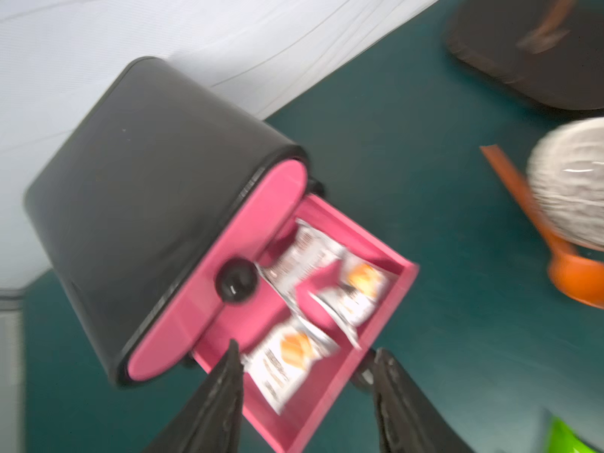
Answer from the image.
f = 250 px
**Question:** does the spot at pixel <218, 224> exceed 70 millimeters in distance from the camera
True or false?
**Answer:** true

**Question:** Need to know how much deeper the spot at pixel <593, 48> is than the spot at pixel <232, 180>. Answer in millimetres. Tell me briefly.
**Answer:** By about 95 millimeters.

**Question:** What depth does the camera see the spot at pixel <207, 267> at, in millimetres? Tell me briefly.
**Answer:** Roughly 167 millimeters.

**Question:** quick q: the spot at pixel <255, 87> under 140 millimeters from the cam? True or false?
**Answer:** false

